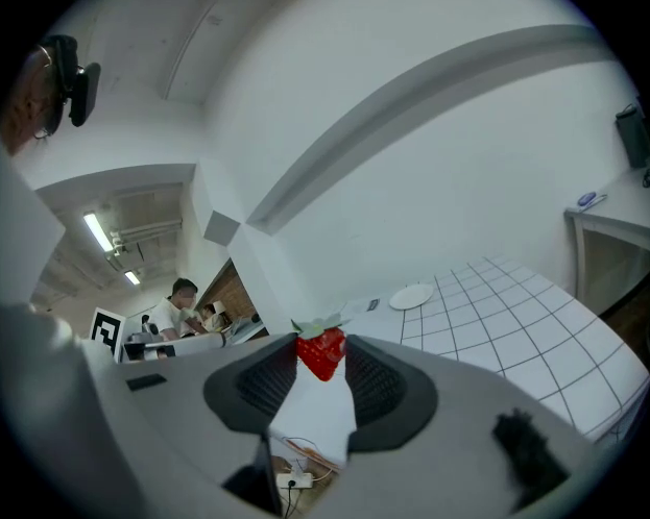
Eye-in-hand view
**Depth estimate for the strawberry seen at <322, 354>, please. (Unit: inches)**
4.0 inches

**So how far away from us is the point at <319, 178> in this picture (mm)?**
774 millimetres

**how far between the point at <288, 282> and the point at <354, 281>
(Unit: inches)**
18.5 inches

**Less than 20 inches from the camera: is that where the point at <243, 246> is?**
nope

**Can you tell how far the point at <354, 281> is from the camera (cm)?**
84.9 centimetres

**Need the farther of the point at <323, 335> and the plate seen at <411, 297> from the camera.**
the plate seen at <411, 297>

